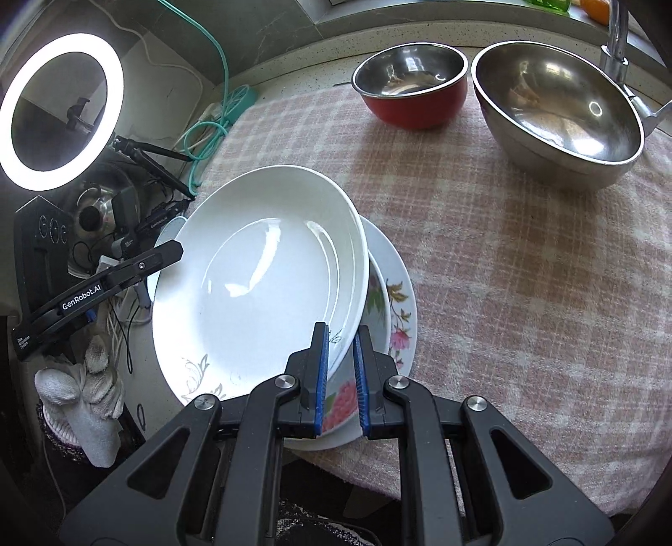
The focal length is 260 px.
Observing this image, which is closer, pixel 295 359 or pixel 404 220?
pixel 295 359

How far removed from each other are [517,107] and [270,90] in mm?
488

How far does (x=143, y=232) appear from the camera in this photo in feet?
1.17

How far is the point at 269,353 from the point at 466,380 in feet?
0.44

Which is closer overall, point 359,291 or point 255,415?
point 255,415

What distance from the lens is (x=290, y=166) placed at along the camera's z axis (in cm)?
16.3

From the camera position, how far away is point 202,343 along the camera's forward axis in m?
0.18

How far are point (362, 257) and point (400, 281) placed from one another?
5.1cm

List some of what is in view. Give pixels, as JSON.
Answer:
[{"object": "larger steel bowl", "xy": [558, 109]}, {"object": "floral plate", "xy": [395, 311]}]

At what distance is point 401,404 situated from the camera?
7.0 cm

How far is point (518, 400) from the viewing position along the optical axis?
129 millimetres

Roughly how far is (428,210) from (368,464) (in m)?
0.21

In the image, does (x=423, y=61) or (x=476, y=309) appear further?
(x=423, y=61)

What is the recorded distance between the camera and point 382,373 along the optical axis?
0.279ft

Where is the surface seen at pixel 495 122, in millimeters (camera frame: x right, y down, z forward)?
(103, -94, 127)

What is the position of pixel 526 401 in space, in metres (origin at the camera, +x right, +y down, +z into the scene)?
(0.132, 0.094, 0.126)

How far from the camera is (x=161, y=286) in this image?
18.5cm

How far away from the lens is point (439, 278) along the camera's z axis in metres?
0.18
